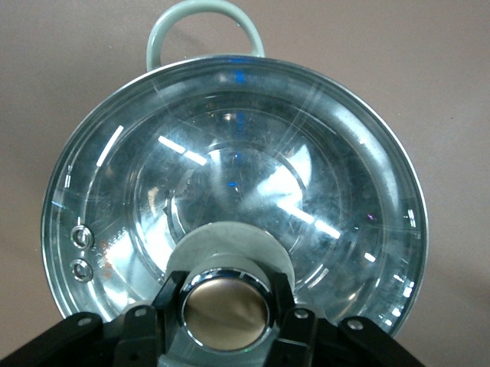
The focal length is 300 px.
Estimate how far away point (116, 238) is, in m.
0.206
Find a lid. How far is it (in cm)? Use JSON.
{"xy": [230, 177], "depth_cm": 22.1}
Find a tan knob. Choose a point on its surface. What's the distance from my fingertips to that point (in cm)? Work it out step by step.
Where the fingertips would meet: pixel (228, 298), depth ≈ 16.4 cm
Tan knob: pixel (227, 307), depth ≈ 13.3 cm
Forward = object depth − fingertip depth = 13.3 − 16.4 = -3.1 cm
Right of the fingertips ≈ 0.1 cm
Down from the fingertips ≈ -0.8 cm
Total distance = √(forward² + right² + down²) = √((-3.1)² + 0.1² + (-0.8)²) = 3.2 cm
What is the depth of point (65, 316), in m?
0.189
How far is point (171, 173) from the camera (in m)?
0.213
